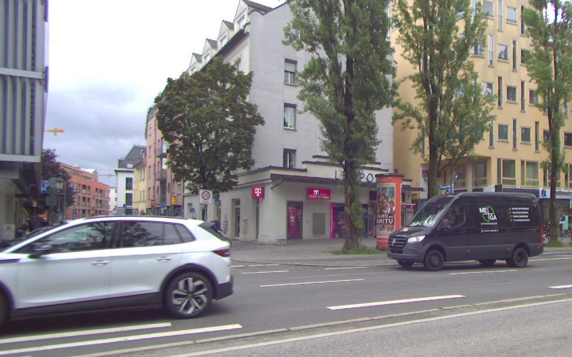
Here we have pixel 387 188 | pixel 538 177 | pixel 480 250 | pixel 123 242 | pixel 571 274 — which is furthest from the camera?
pixel 538 177

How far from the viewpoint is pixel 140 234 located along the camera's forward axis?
23.1ft

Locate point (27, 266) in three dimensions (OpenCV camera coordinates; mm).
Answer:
(-3516, 1172, 6098)

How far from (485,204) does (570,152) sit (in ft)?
89.4

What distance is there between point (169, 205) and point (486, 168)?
34953mm

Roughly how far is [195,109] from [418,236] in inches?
604

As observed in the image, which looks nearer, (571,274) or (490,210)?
(571,274)

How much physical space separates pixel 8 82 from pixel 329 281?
776 inches

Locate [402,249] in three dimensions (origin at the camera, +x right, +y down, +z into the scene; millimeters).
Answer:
(3913, 2304, 13991)

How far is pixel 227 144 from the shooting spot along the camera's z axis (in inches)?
1029

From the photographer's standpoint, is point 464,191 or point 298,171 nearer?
point 298,171

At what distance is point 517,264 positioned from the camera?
14.4 meters

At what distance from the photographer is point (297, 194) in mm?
28752

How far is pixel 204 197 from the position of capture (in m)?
26.2

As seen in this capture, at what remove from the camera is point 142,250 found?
6707 millimetres

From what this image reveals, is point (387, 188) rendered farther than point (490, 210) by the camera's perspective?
Yes

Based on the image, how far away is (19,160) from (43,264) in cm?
1948

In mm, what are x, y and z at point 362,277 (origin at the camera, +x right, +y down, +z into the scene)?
(2015, 2529, 11060)

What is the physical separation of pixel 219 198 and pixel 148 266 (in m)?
29.3

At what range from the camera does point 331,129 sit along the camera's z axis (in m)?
21.2

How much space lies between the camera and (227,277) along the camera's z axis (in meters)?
7.26

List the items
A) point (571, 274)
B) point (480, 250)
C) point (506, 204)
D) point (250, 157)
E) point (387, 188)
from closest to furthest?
point (571, 274) → point (480, 250) → point (506, 204) → point (387, 188) → point (250, 157)

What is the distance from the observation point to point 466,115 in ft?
73.5
